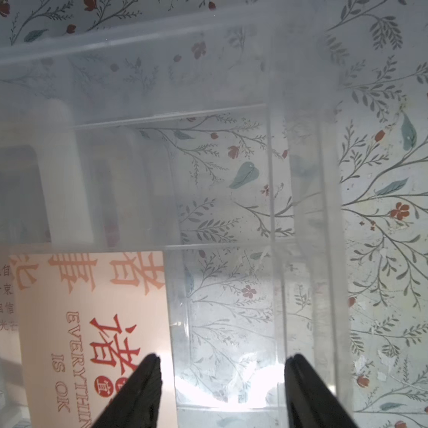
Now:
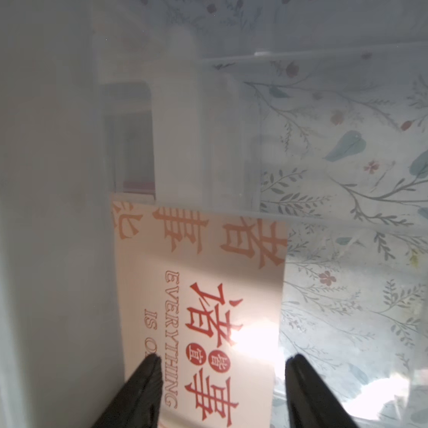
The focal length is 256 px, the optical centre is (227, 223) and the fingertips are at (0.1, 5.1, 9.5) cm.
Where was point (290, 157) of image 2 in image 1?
[200, 189]
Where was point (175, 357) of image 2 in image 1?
[85, 395]
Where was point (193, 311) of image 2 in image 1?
[96, 345]
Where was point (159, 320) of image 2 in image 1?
[66, 361]
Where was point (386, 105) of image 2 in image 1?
[268, 139]
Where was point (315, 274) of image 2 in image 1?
[238, 289]
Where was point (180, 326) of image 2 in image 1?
[86, 362]
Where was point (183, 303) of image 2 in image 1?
[86, 339]
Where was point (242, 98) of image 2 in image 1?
[146, 144]
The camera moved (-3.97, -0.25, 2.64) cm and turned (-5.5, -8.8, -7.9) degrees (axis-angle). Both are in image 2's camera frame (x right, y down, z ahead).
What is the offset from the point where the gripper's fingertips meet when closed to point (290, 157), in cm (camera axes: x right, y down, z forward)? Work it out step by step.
Match in image 1: (200, 189)
Lens distortion: small
Corrected for the turn = (200, 189) rotated by (5.5, 8.8, 7.9) degrees = (246, 163)
Shift in x = 246 − 290 = -44 px
Pixels from centre = 246 − 227 = 19 px
Depth = (focal length × move right − pixels from centre × move ahead) / shift = (256 × (-3.97) − 19 × 2.64) / (-44) = (-1016.32 − 50.16) / (-44) = -1066.48 / (-44) = 24.2 cm
Right of the camera ≈ 5.9 cm
Down from the camera ≈ -5.9 cm
From the fingertips = (right, down, depth) − fingertips = (5.9, -5.9, 24.2) − (0.1, 5.1, 9.5) = (5.8, -11.0, 14.7) cm
Would closing now pinch that exact spot? no
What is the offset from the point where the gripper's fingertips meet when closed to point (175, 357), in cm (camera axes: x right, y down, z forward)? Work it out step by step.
Match in image 1: (85, 395)
Lens distortion: small
Corrected for the turn = (85, 395) rotated by (5.5, 8.8, 7.9) degrees = (121, 335)
Shift in x = 121 − 175 = -54 px
Pixels from centre = 121 − 227 = -106 px
Depth = (focal length × move right − pixels from centre × move ahead) / shift = (256 × (-3.97) − (-106) × 2.64) / (-54) = (-1016.32 − (-279.84)) / (-54) = -736.48 / (-54) = 13.6 cm
Right of the camera ≈ -2.8 cm
Down from the camera ≈ 6.7 cm
From the fingertips = (right, down, depth) − fingertips = (-2.8, 6.7, 13.6) − (0.1, 5.1, 9.5) = (-2.9, 1.6, 4.1) cm
Would closing now pinch that exact spot? no
